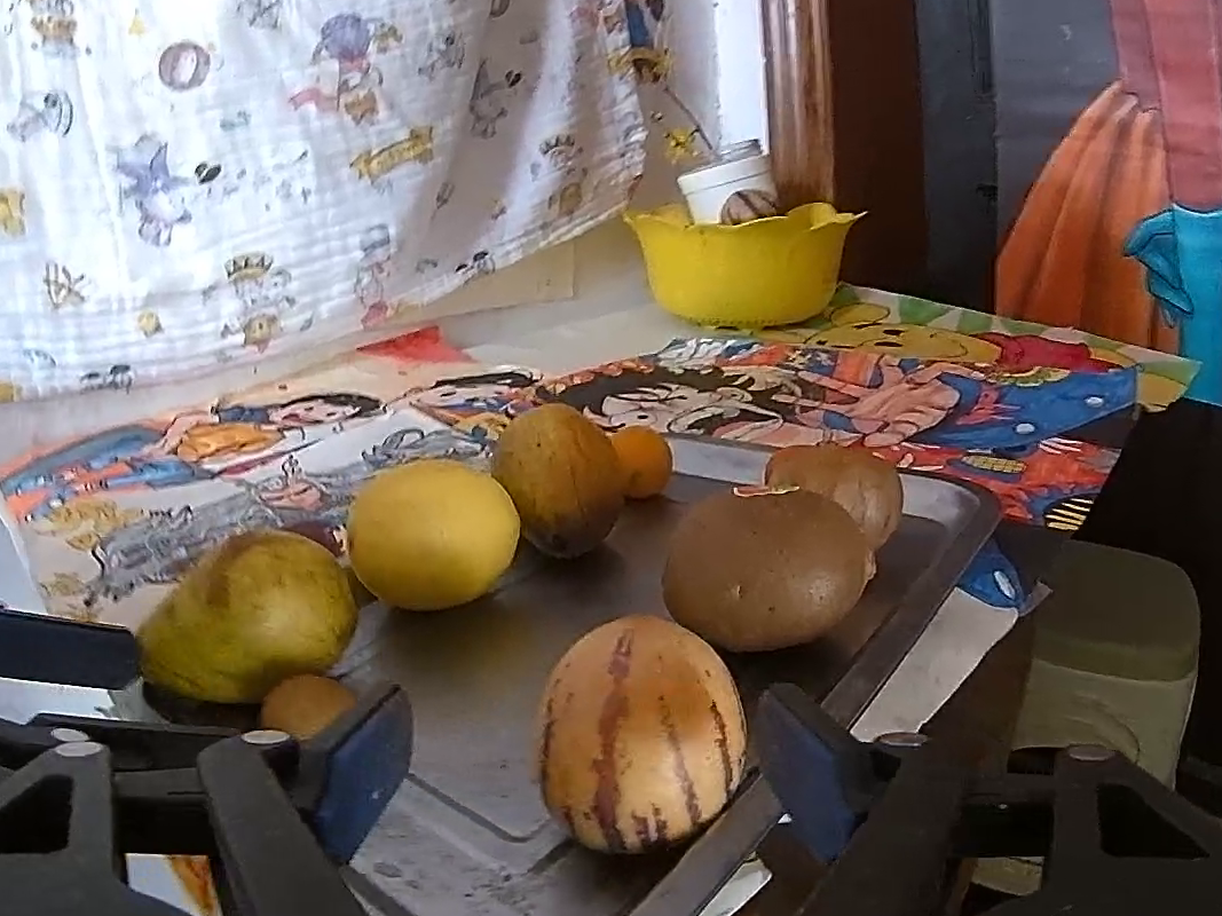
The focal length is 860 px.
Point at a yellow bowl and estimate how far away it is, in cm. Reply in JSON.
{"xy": [743, 266], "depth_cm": 66.8}
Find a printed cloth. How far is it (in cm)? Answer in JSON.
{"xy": [117, 48], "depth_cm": 43.0}
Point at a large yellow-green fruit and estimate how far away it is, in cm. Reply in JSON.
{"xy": [251, 615], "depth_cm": 23.2}
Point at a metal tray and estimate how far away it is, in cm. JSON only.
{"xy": [481, 646], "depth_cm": 28.2}
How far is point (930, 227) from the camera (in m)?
0.943
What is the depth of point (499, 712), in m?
0.247
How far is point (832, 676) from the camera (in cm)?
24.5
